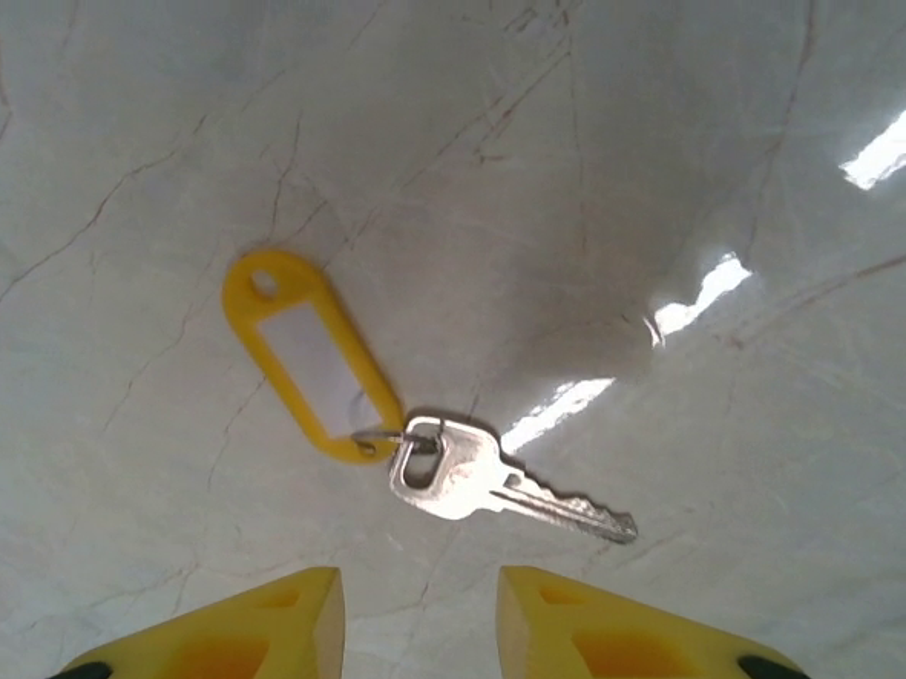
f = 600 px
The correct sideways move for the gripper to avoid the silver key is to the left.
For the yellow tag versus the silver key in the camera frame, the vertical direction is up.
The silver key is placed, relative to the yellow tag, to the right in this shot.
